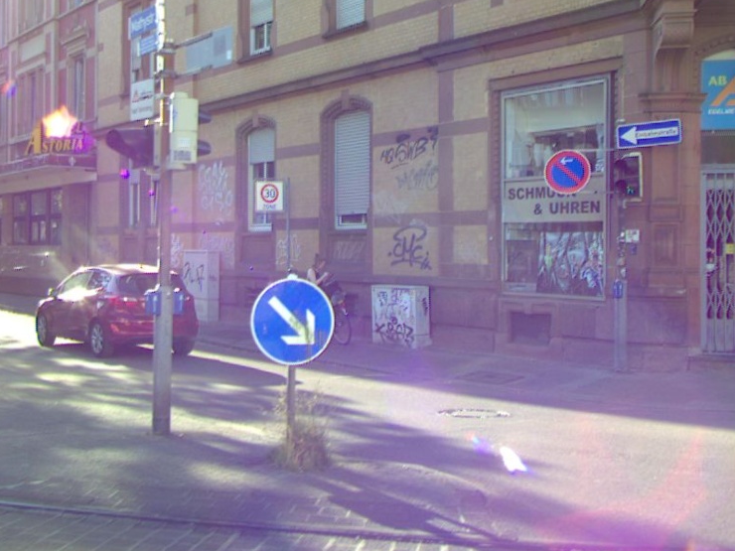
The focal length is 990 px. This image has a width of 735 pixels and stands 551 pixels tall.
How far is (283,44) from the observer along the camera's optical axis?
67.1ft

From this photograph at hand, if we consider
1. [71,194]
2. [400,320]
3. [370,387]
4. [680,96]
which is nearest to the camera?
[370,387]

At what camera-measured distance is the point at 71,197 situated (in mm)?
29422

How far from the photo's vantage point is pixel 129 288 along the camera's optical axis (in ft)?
49.7

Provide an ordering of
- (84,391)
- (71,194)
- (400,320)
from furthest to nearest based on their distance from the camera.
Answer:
(71,194), (400,320), (84,391)

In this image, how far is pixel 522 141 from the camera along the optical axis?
15.9 meters

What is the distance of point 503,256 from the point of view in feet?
52.2

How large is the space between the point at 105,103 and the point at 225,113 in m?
6.40

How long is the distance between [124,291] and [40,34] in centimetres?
1914

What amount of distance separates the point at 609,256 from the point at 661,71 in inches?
98.3

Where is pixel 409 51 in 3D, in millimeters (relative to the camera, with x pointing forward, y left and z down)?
(17208, -689, -3734)

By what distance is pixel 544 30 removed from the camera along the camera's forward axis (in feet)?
49.5

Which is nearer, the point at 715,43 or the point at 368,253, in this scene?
the point at 715,43

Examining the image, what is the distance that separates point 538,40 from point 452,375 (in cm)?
506

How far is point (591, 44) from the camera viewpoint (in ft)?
47.6

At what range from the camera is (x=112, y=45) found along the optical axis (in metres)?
26.7

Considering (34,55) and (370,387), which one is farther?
(34,55)

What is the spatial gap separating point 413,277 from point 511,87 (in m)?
3.58

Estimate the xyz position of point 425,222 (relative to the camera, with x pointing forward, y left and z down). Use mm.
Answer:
(17319, -956, -883)

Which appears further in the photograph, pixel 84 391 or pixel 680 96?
pixel 680 96

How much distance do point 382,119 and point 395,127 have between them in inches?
13.5

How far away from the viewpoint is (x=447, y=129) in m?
16.7

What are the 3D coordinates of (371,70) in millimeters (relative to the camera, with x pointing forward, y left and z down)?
(18159, -40, -3618)
